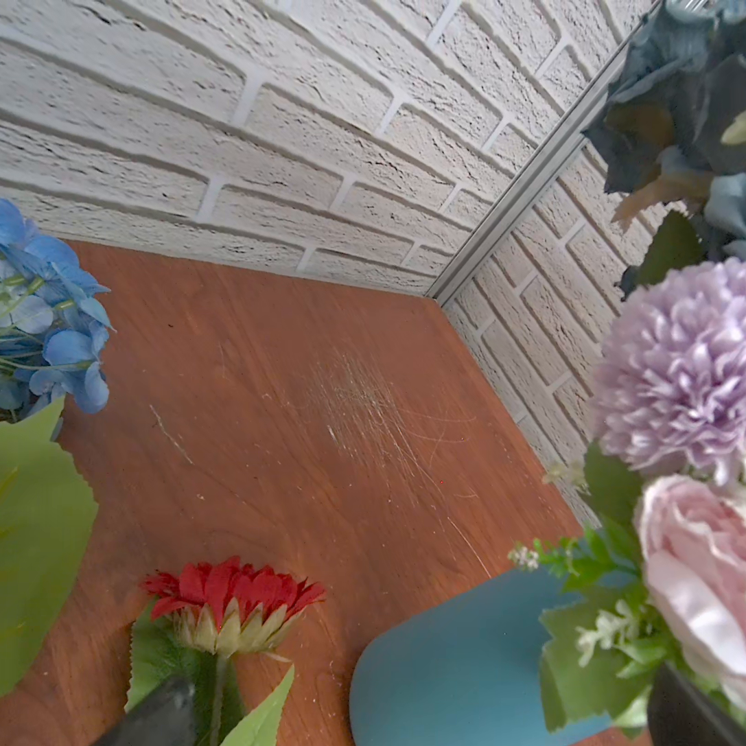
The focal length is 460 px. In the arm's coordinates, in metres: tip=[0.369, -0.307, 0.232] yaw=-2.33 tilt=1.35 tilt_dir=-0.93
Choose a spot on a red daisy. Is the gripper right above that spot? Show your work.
Red daisy: pixel (233, 596)
Where the gripper would land: below the image
Offset right in the image ≈ -0.007 m
Offset up in the image ≈ 0.087 m
Image right, in the arm's axes = (cos(yaw), sin(yaw)) = (cos(-2.33), sin(-2.33)) = (-0.688, -0.725)
Image up, in the arm's axes = (-sin(yaw), cos(yaw)) = (0.725, -0.688)
Move = offset right * image right + offset up * image up = -0.007 * (-0.688, -0.725) + 0.087 * (0.725, -0.688) = (0.068, -0.055) m
New position = tip + move = (0.369, -0.307) + (0.068, -0.055) = (0.437, -0.362) m
Length of the move = sqrt(0.068^2 + (-0.055)^2) = 0.087 m
Lined up (within 0.02 m)? 0.087 >= 0.02, so no
